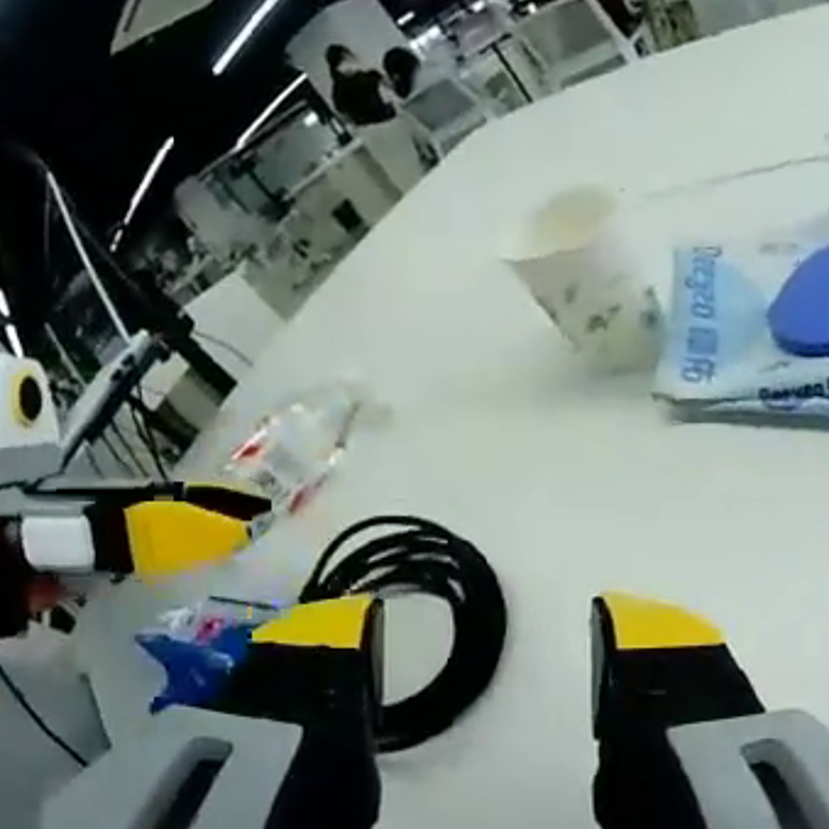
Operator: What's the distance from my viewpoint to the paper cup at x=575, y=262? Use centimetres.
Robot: Somewhere near 21.9 centimetres.
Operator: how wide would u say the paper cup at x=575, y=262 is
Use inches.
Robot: It's about 1.9 inches across.
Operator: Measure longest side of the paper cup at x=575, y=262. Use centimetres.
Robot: I make the paper cup at x=575, y=262 about 9.8 centimetres.
